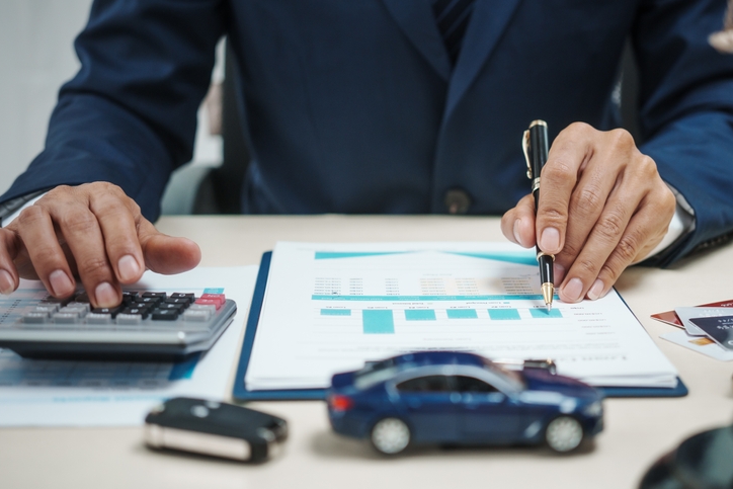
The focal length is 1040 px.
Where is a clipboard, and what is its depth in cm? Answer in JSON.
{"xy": [321, 392], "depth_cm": 51.6}
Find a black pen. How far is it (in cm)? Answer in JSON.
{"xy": [533, 172], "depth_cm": 69.8}
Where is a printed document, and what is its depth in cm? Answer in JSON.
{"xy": [436, 316], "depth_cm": 59.8}
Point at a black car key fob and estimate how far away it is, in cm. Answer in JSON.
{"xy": [215, 429], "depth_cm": 45.8}
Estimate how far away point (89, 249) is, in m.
0.615
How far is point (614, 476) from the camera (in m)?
0.453
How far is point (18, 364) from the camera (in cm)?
53.8
